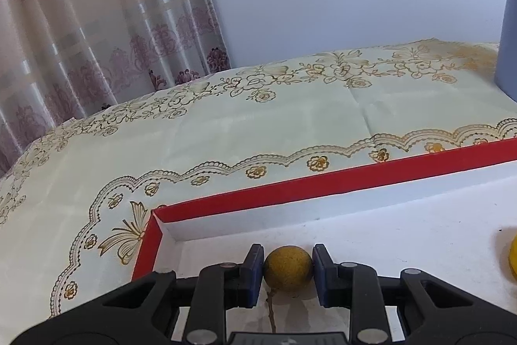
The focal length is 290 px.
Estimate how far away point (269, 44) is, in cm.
105.5
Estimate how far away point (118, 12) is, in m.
0.670
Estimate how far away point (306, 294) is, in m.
0.158
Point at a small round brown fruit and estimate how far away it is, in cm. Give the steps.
Location: (286, 269)
Endpoints: (287, 245), (287, 291)
Apparent size = 291 - 245 = 46 px
Real size ~ 2.3 cm
Depth = focal length * real size / apparent size = 290 * 2.3 / 46 = 14.5 cm
